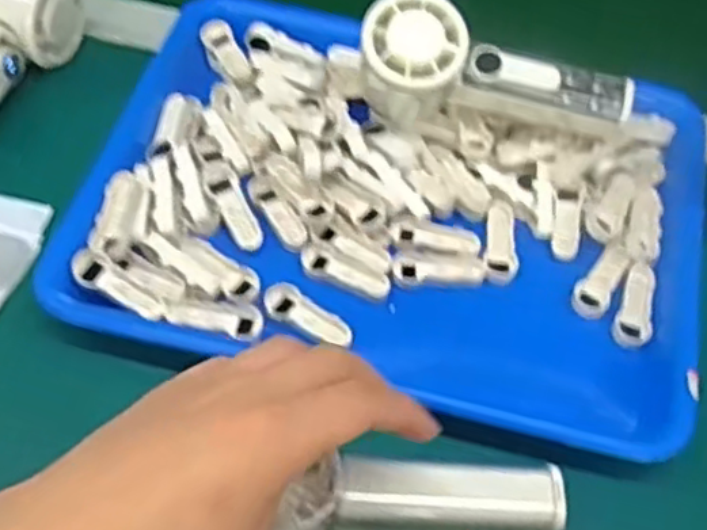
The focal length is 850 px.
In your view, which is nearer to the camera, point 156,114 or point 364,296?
point 364,296

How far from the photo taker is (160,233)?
463mm

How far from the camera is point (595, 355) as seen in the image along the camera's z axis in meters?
0.448

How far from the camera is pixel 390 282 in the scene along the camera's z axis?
0.459 metres

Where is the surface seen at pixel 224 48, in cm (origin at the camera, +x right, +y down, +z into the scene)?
(-8.0, -13.7, 54.3)

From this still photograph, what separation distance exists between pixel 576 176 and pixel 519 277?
7.2cm

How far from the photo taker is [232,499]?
0.858 feet

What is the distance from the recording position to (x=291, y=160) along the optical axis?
0.485 m

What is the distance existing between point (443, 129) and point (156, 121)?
0.557 feet

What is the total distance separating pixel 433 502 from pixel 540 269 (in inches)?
6.37

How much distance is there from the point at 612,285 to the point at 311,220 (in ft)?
0.561

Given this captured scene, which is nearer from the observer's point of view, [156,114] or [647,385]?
[647,385]

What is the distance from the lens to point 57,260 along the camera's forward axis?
444 mm

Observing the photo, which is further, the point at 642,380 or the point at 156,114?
the point at 156,114

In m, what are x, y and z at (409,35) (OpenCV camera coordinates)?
(0.031, -0.123, 0.457)

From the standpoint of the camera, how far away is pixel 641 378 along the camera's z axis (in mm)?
437

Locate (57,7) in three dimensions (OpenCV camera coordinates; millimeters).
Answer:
(-178, -156, 526)

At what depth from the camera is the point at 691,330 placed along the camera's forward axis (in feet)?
1.425

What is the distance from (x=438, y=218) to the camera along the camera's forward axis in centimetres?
48.7

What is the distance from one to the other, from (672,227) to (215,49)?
30.0cm

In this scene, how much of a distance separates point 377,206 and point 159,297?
128 mm
